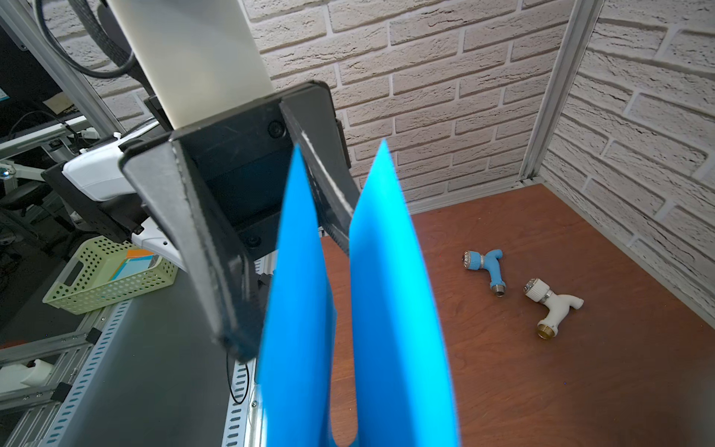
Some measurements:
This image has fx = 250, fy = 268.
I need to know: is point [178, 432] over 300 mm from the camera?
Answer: yep
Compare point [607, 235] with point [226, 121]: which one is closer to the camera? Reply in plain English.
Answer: The nearer one is point [226, 121].
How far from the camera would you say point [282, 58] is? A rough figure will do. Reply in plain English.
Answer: I'd estimate 512 mm.
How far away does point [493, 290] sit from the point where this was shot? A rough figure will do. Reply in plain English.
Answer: Somewhere near 506 mm.
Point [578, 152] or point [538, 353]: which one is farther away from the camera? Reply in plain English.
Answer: Point [578, 152] lies farther out.
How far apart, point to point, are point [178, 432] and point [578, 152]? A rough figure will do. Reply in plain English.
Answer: Somewhere around 1021 mm.
